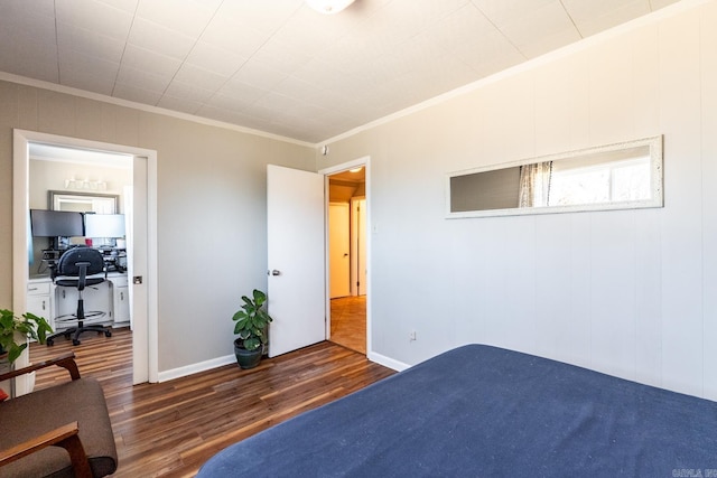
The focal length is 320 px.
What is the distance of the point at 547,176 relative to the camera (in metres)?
2.08

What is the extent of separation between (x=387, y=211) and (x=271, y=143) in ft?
5.25

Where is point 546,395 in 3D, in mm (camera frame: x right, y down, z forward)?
(750, 627, 1264)

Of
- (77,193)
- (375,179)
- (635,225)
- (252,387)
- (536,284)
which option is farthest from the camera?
(77,193)

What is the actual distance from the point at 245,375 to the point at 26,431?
173 cm

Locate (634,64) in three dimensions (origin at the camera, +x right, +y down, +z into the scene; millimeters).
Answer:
(1530, -968, 1752)

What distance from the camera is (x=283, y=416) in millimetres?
2293

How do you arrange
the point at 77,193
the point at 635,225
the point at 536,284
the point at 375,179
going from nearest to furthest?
the point at 635,225 < the point at 536,284 < the point at 375,179 < the point at 77,193

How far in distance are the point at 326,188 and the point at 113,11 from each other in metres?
2.58

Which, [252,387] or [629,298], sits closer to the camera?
[629,298]

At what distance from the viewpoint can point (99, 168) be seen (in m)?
4.74

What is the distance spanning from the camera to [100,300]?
450 centimetres

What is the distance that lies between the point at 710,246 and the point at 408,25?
6.29 feet

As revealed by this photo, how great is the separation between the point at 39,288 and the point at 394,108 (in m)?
4.87

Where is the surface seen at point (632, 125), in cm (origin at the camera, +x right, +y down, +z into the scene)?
(152, -63, 176)

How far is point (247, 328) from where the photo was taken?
3.18m

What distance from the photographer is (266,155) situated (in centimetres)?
360

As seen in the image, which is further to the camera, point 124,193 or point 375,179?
point 124,193

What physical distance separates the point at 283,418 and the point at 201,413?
0.65 meters

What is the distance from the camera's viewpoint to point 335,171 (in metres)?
3.82

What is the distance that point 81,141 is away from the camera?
8.31ft

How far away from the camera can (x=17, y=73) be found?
7.35 ft

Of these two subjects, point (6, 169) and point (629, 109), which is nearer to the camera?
point (629, 109)
